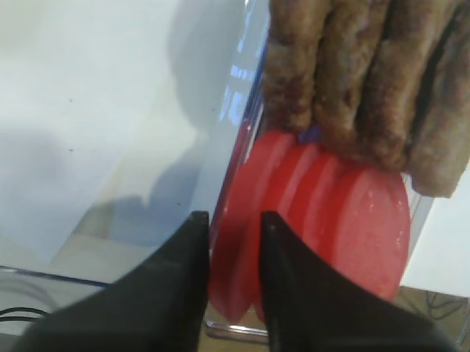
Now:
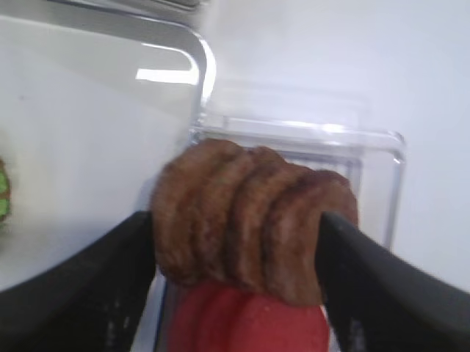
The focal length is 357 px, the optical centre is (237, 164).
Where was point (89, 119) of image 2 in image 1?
out of view
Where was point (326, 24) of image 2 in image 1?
out of view
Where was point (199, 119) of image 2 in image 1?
out of view
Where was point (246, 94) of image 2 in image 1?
out of view
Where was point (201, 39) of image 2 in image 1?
out of view
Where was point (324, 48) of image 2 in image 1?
out of view
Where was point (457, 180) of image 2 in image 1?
out of view
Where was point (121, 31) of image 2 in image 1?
out of view
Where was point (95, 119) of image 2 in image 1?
out of view
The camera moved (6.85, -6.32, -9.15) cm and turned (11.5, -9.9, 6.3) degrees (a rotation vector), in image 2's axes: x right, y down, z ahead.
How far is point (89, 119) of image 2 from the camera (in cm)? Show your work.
Same point in image 1: out of view, so can't triangulate
Depth ≈ 26.1 cm
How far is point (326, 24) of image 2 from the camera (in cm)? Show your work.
Same point in image 1: out of view, so can't triangulate
Depth ≈ 26.5 cm
